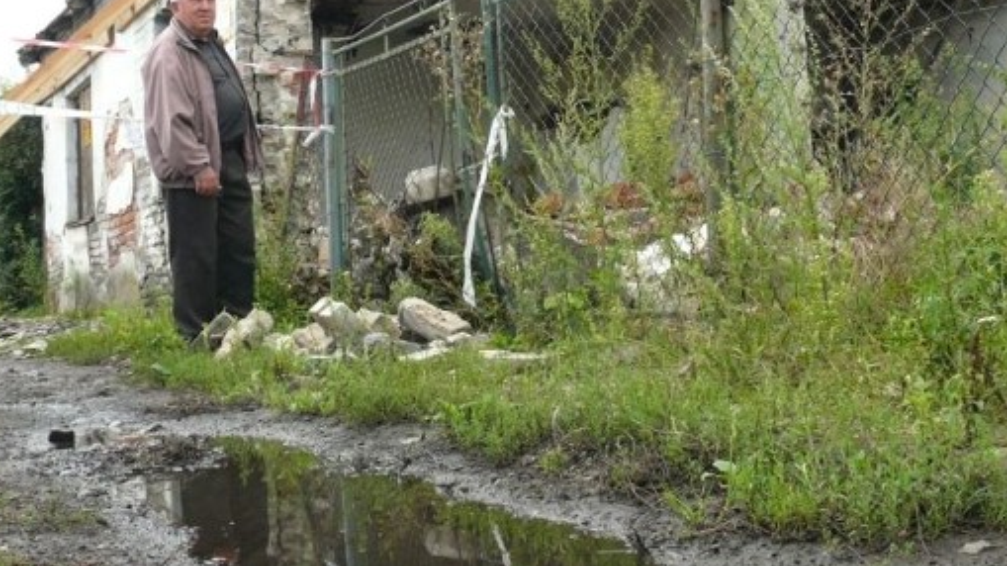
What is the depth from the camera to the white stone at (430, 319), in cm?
553.1
